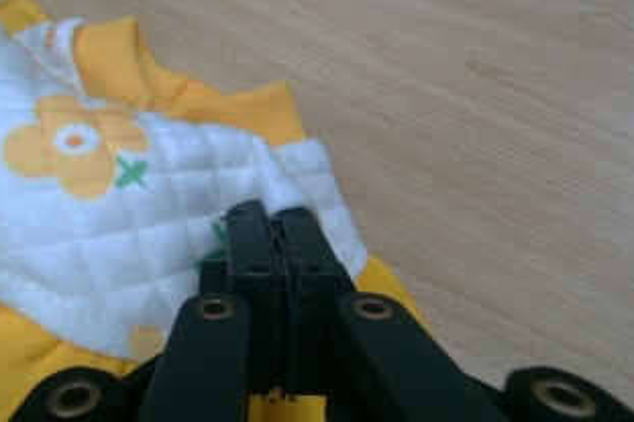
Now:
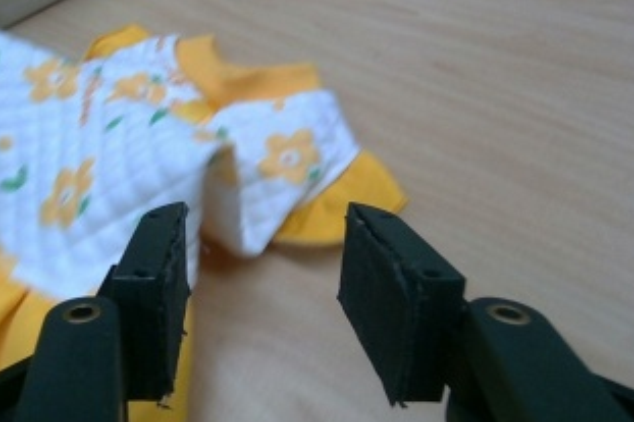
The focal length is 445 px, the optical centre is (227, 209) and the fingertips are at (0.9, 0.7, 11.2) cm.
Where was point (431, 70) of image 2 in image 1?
[464, 75]
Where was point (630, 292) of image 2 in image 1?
out of view
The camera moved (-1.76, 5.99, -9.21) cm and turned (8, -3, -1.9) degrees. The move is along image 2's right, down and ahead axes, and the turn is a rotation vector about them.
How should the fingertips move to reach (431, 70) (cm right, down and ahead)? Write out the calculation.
Same point in image 1: (464, 75)
Lens distortion: small
With the camera's turn undone = (464, 75) rotated by (-8, 3, 1.9) degrees = (490, 146)
Shift in y = 146 − 70 = 76 px
Pixels from centre = 146 − 209 = -63 px
Depth = (focal length × move down − pixels from centre × move ahead) ÷ shift = (445 × 5.99 − (-63) × (-9.21)) ÷ 76 = (2665.55 − 580.23) ÷ 76 = 2085.32 ÷ 76 = 27.4 cm
Right of the camera = (x − centre x) × depth ÷ focal length = (431 − 227) × 27.4 ÷ 445 = 12.6 cm
Down from the camera = (y − centre y) × depth ÷ focal length = (70 − 209) × 27.4 ÷ 445 = -8.6 cm
Offset = (right, down, depth) − fingertips = (12.6, -8.6, 27.4) − (0.9, 0.7, 11.2) = (11.7, -9.3, 16.2) cm
Between the fingers? no
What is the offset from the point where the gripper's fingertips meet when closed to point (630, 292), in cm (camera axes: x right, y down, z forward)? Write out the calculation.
Same point in image 1: out of view, so can't triangulate
Depth ≈ 17.4 cm
Right of the camera ≈ 15.9 cm
Down from the camera ≈ 3.3 cm
Offset = (right, down, depth) − fingertips = (15.9, 3.3, 17.4) − (0.9, 0.7, 11.2) = (15.0, 2.6, 6.2) cm
Between the fingers? no
